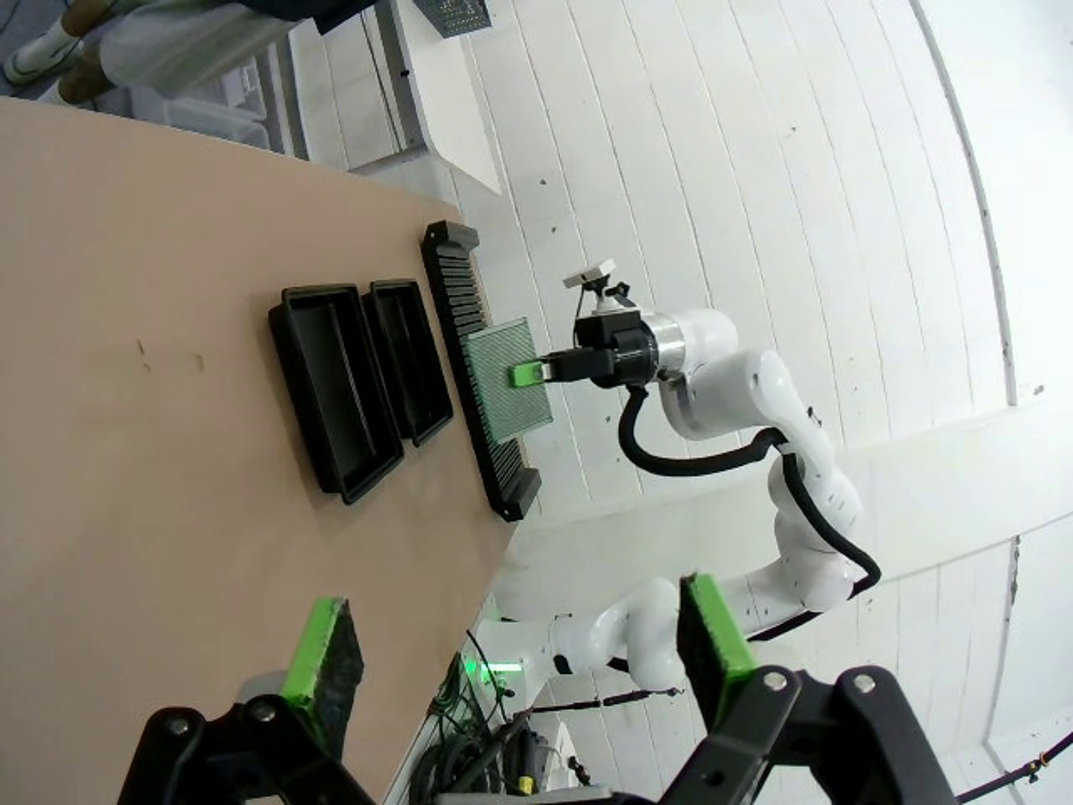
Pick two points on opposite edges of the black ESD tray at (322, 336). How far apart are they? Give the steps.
True span ≈ 19.0 cm
Opposite edges: (308, 286), (366, 490)
Span in pixels = √((366 - 308)² + (490 - 286)²) = 212 px
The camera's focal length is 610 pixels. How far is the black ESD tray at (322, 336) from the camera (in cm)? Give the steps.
Depth = focal length · true span / span in pixels = 610 · 19.0 / 212 = 54.7 cm
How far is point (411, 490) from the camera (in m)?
0.680
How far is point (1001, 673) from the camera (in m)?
2.039
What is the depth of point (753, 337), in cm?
200.0
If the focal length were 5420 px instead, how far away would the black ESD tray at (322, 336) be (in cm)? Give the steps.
Depth = focal length · true span / span in pixels = 5420 · 19.0 / 212 = 485.8 cm
